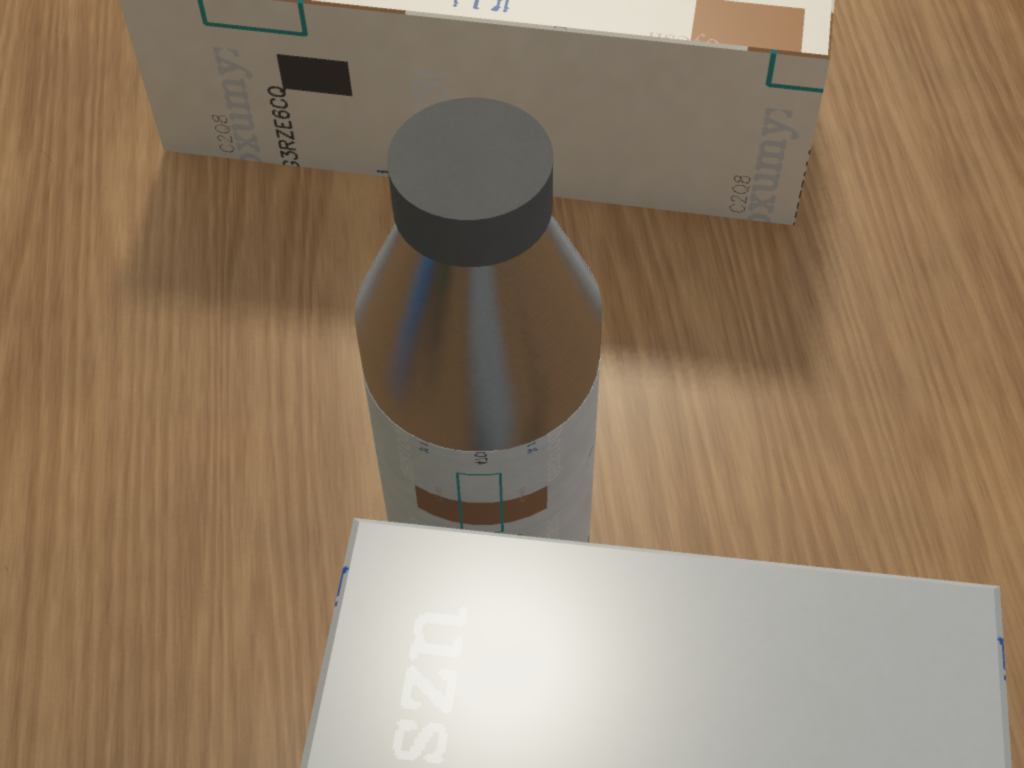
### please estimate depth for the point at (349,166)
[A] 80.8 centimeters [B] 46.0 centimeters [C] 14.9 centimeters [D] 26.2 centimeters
B

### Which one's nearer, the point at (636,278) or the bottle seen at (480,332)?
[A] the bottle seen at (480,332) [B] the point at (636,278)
A

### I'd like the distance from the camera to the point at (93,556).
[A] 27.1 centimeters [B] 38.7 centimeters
B

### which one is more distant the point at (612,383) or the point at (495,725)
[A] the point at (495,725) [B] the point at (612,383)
B

